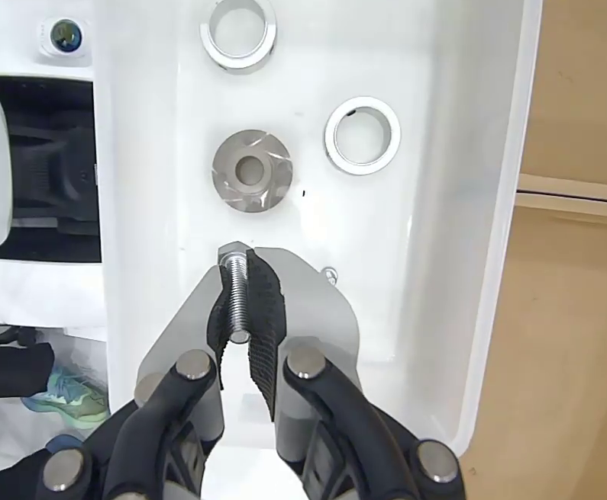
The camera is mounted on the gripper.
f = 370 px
**What depth does the camera see the white tray at (502, 190) at?
A: 17.6 centimeters
B: 102.2 centimeters
C: 31.7 centimeters
D: 56.9 centimeters**
A

**What depth does the camera see the flanged hub at (253, 171) at?
A: 52.0 centimeters
B: 110.6 centimeters
C: 235.3 centimeters
D: 24.5 centimeters**
D

**What depth does the camera see the surface at (27, 13) at?
A: 16.1 centimeters
B: 36.1 centimeters
C: 24.1 centimeters
D: 54.0 centimeters**
D

**What depth does the camera see the surface at (207, 142) at?
A: 7.7 centimeters
B: 11.6 centimeters
C: 17.3 centimeters
D: 26.0 centimeters**
D

**What depth does the camera see the surface at (53, 331) at?
A: 92.0 centimeters
B: 328.5 centimeters
C: 173.8 centimeters
D: 620.9 centimeters**
A

**What depth does the camera see the surface at (58, 180) at?
A: 35.4 centimeters
B: 61.4 centimeters**
B

**Can you tell how far the surface at (601, 176) is from the camera?
A: 26.8 centimeters
B: 58.2 centimeters
C: 39.5 centimeters**
A

